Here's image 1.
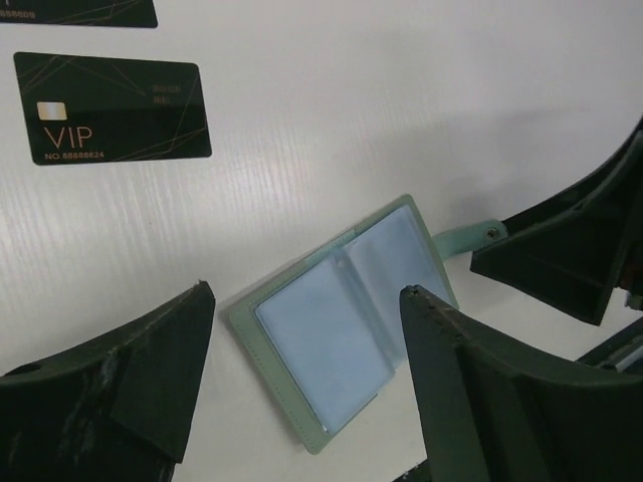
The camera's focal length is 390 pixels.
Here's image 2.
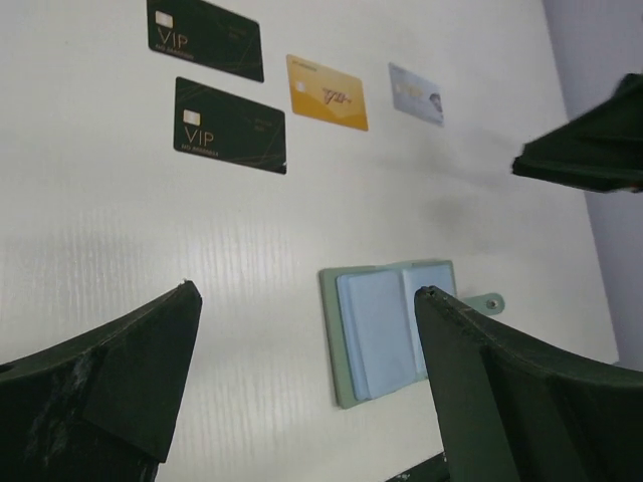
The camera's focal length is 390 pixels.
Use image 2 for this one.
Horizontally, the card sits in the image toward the left.
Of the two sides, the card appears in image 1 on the left.
